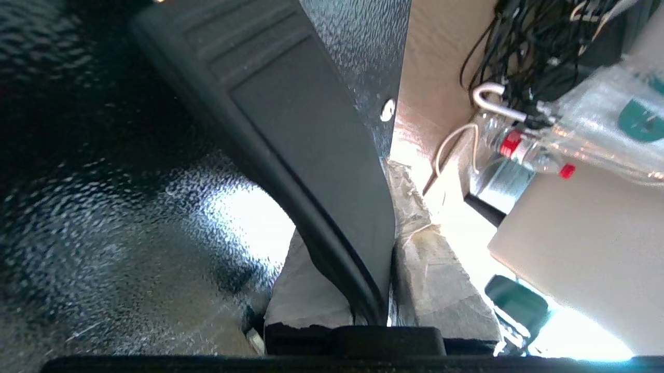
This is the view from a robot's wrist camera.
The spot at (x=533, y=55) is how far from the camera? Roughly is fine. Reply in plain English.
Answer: Depth: 73 centimeters.
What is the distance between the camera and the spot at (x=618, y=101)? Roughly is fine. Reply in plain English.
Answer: About 56 centimeters.
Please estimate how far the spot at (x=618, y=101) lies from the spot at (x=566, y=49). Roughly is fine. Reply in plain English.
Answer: approx 25 centimeters
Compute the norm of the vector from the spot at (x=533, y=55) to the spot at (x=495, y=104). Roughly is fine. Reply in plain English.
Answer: About 14 centimeters apart.
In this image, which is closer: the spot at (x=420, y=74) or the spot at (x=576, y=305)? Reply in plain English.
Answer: The spot at (x=420, y=74) is closer.
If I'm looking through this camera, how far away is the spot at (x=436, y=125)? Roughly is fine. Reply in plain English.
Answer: 68 centimeters or so.
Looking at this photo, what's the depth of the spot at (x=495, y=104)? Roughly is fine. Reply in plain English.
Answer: Around 74 centimeters.
